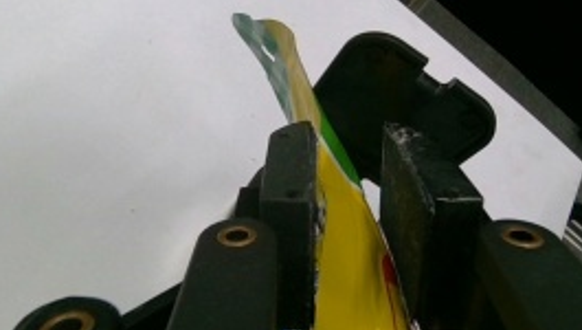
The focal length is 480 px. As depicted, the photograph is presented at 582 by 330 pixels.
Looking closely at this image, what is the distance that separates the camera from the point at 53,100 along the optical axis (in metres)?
0.29

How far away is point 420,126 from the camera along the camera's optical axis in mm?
199

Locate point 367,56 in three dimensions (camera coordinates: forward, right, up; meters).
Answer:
(0.190, 0.031, 0.044)

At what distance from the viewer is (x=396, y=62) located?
0.19m

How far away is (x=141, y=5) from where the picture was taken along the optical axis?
1.115ft

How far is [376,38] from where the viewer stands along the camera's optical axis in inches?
7.26

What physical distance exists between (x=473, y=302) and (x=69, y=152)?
0.853ft

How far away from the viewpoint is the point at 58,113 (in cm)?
28.8

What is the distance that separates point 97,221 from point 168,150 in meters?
0.06

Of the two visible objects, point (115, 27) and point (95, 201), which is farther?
point (115, 27)

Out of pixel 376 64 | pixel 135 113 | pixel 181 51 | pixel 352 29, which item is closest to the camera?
pixel 376 64

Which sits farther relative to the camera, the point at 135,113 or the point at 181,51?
the point at 181,51

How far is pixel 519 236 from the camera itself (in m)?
0.07

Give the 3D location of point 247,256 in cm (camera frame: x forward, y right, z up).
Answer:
(6.9, -0.6, -1.3)

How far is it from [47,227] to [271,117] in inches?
6.29

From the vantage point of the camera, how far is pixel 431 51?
1.411 feet

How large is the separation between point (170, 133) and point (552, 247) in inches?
10.57

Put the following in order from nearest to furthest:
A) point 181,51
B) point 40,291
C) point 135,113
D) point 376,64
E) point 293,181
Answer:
1. point 293,181
2. point 376,64
3. point 40,291
4. point 135,113
5. point 181,51

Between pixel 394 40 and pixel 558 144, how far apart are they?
33.4 centimetres

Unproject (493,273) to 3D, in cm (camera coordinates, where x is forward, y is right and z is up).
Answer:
(6.8, 2.9, -1.6)

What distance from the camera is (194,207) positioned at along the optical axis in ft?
0.97

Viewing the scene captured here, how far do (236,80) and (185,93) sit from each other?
40 mm
